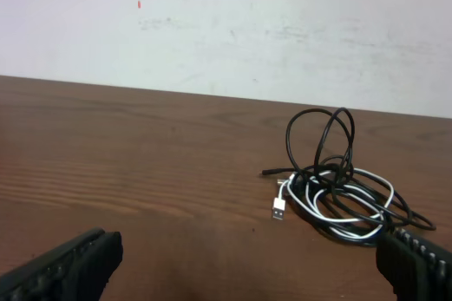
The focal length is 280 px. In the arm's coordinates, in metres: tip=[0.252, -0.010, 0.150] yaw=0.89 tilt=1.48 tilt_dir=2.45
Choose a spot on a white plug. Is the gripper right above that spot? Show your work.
White plug: pixel (280, 209)
Spot straight below the gripper: below the image
Error right in the image: about 0.051 m
Error up in the image: about 0.178 m
Image right, in the arm's axes = (cos(yaw), sin(yaw)) = (cos(0.89), sin(0.89)) = (0.629, 0.777)
Image up, in the arm's axes = (-sin(yaw), cos(yaw)) = (-0.777, 0.629)
Move = error right * image right + error up * image up = 0.051 * (0.629, 0.777) + 0.178 * (-0.777, 0.629) = (-0.106, 0.152) m
Goal = tip + move = (0.252, -0.010) + (-0.106, 0.152) = (0.146, 0.142) m
Length of the move = sqrt((-0.106)^2 + 0.152^2) = 0.185 m
Lined up (within 0.02 m)? 0.185 >= 0.02, so no
